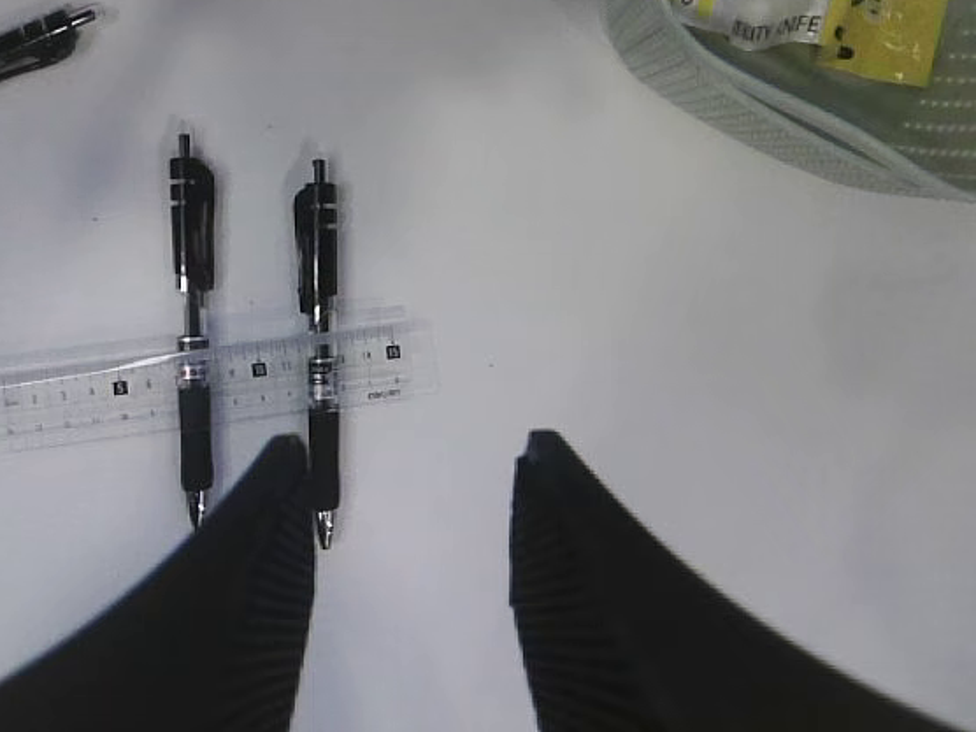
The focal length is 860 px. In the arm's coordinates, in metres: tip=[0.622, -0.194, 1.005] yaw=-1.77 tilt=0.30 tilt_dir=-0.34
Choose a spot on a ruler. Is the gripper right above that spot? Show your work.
Ruler: pixel (34, 402)
Going straight down, the gripper lands at: (375, 270)
Gap right in the image ≈ -0.125 m
Gap up in the image ≈ -0.048 m
Image right, in the arm's axes = (cos(yaw), sin(yaw)) = (cos(-1.77), sin(-1.77)) = (-0.198, -0.980)
Image up, in the arm's axes = (-sin(yaw), cos(yaw)) = (0.980, -0.198)
Move = gap right · image right + gap up · image up = -0.125 · (-0.198, -0.980) + (-0.048) · (0.980, -0.198) = (-0.022, 0.132) m
Goal = tip + move = (0.622, -0.194) + (-0.022, 0.132) = (0.600, -0.062) m
Distance to move = √((-0.022)² + 0.132²) = 0.134 m
Lined up (within 0.02 m)? 0.134 ≥ 0.02, so no
